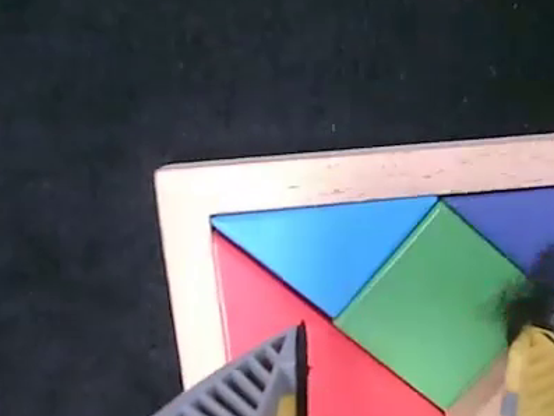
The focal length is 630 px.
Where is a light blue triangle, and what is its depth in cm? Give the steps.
Position in the image: (324, 247)
Opposite edges: (324, 207), (334, 316)
Span in pixels = √((334 - 324)² + (316 - 207)²) = 109 px
Actual span ≈ 2.4 cm
Depth = focal length · actual span / span in pixels = 630 · 2.4 / 109 = 13.9 cm
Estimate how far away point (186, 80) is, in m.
0.128
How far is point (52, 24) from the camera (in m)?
0.125
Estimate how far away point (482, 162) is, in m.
0.130
